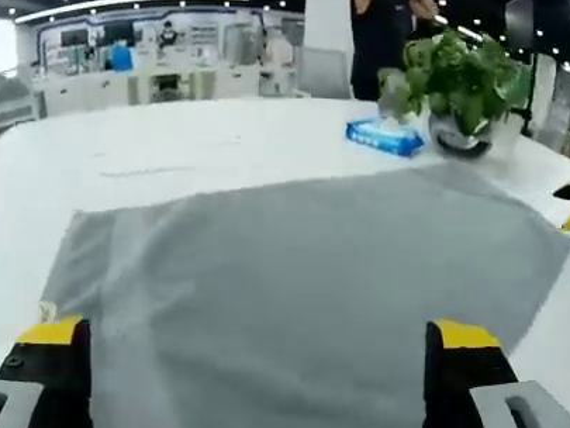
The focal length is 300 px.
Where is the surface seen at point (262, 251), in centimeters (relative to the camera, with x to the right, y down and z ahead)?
(-2.2, 3.7, 29.3)

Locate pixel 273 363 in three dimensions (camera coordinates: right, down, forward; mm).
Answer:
(-6, 103, 187)

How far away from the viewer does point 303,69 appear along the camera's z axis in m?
2.070

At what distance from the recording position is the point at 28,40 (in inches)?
125.57

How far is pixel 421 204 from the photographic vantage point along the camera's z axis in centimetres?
41.4

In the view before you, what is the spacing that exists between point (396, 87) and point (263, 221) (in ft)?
1.775

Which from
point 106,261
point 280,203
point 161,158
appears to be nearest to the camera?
point 106,261

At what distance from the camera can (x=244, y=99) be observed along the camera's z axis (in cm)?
102.2

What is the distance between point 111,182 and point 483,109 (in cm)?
74.9

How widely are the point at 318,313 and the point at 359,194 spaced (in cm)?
23.5

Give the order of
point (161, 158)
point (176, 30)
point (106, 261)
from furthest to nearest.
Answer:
point (176, 30), point (161, 158), point (106, 261)

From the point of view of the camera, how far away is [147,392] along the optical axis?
15.2 cm

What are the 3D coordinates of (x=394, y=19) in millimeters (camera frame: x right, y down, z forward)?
(637, -1049, 1305)

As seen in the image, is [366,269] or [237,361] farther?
[366,269]

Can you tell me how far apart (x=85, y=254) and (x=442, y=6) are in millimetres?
5979

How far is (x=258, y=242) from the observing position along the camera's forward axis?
1.000 ft

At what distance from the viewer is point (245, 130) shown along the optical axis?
0.670m

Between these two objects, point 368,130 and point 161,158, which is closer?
point 161,158

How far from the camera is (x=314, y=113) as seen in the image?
899 mm

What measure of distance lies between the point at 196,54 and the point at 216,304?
332.6cm

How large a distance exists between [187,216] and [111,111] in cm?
74.2

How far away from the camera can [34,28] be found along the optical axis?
316.8 cm

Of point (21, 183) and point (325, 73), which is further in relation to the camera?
point (325, 73)
